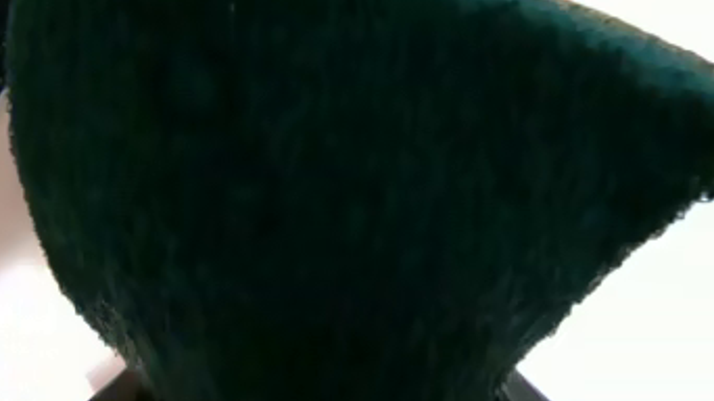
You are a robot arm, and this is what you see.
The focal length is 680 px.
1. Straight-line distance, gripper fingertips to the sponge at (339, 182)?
0.05 m
